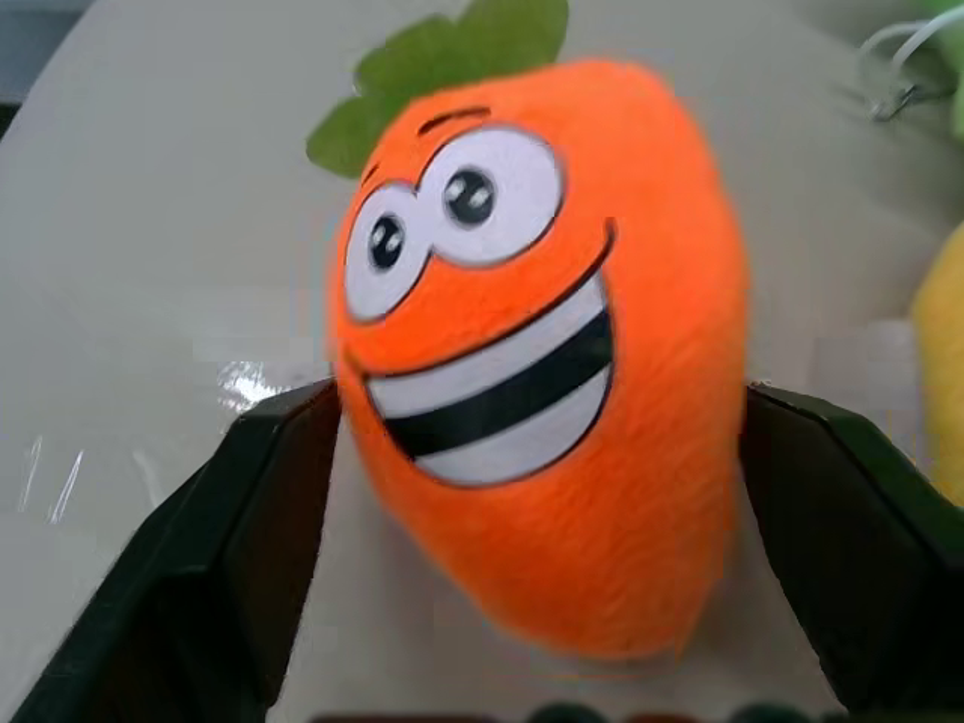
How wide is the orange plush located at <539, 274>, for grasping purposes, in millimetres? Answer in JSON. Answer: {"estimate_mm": 62}
